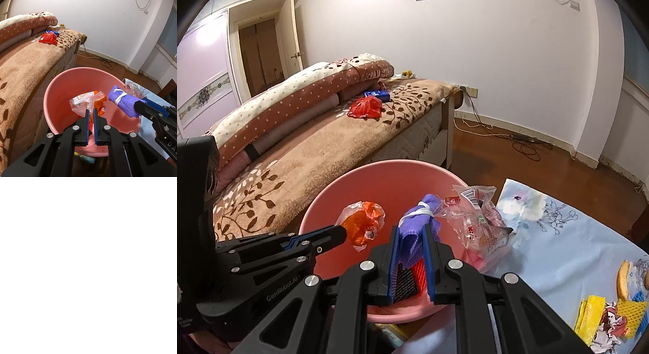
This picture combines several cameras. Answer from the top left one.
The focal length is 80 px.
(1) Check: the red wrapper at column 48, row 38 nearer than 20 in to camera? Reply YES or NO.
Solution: YES
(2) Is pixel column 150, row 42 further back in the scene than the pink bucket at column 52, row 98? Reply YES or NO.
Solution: YES
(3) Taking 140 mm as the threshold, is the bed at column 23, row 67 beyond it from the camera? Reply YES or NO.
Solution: YES
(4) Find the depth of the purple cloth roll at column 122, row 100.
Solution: It's roughly 14.9 cm from the lens.
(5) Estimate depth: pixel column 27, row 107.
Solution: 16.7 cm or so.
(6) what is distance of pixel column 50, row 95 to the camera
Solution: Roughly 16.4 cm.
